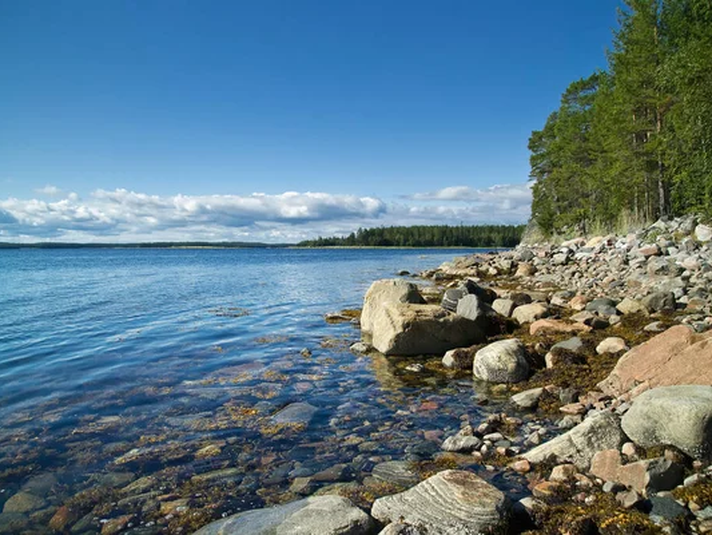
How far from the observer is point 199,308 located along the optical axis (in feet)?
77.6

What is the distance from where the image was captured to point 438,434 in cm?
702

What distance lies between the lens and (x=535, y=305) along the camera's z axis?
47.3 feet

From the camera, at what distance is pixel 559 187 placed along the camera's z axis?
5795 cm

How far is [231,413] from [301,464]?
8.46ft

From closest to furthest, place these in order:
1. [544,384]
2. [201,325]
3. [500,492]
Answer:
1. [500,492]
2. [544,384]
3. [201,325]

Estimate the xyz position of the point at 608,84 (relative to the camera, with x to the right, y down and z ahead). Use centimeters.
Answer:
(2304, -1664, 4154)

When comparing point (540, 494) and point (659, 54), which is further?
point (659, 54)

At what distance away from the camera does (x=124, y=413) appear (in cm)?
852

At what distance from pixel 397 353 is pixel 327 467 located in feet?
20.8

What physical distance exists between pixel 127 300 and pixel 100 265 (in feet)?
164

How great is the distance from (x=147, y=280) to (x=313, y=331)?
3166 cm

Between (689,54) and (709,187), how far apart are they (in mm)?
7278

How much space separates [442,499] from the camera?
459cm

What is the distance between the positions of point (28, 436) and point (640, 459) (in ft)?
29.6

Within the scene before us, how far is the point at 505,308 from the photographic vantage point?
1512 cm

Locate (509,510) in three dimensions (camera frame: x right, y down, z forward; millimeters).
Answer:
(1500, 2369, 4443)

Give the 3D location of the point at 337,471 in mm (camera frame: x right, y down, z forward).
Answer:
(-245, 2670, 5956)

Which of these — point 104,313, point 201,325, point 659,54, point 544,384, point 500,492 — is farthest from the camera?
point 659,54

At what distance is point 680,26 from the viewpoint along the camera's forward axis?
29.2m

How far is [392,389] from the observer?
9.42m

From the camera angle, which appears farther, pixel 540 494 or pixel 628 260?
pixel 628 260
